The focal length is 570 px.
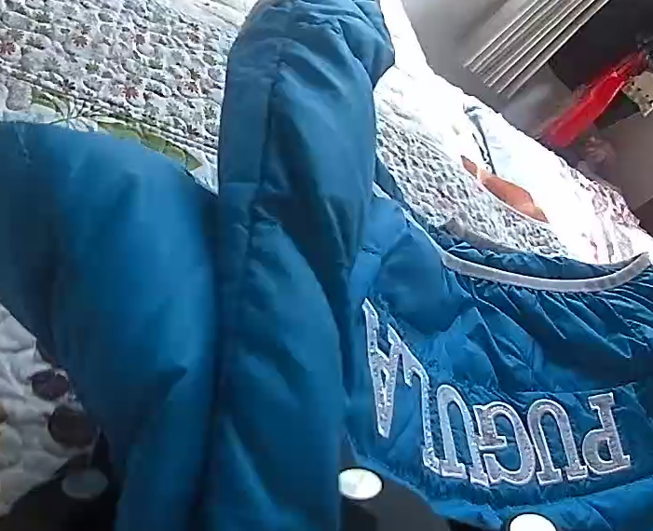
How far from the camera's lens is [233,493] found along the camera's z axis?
0.08 metres

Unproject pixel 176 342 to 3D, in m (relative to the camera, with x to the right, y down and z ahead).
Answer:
(-0.022, 0.011, 0.082)

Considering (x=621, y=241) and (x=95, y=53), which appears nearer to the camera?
(x=95, y=53)

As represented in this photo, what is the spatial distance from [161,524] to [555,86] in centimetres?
261.2

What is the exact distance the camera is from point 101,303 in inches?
3.23

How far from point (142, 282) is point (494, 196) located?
0.76 meters

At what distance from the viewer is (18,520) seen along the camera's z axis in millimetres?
69

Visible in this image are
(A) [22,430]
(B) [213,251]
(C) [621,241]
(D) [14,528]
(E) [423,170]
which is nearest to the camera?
(D) [14,528]

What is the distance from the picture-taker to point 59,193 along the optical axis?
87mm

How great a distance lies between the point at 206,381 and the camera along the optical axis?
8.2 centimetres

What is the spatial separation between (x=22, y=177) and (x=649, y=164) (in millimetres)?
2902

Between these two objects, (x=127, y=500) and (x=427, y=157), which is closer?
(x=127, y=500)

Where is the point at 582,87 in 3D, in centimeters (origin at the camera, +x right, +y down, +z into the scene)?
(114.7, -74.5, 224.0)

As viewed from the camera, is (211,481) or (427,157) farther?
(427,157)

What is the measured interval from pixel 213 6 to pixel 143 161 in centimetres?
51.5

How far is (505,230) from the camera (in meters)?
0.76

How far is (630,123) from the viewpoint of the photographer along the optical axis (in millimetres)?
2457

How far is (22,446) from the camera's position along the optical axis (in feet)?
0.81

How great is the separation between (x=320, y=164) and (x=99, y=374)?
0.06 metres

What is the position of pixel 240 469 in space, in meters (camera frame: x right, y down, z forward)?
(-0.011, 0.029, 0.078)

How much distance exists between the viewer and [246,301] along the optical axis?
9.0 cm

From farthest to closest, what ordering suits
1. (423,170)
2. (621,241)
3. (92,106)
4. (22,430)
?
(621,241) → (423,170) → (92,106) → (22,430)

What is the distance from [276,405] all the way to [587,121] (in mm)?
2489
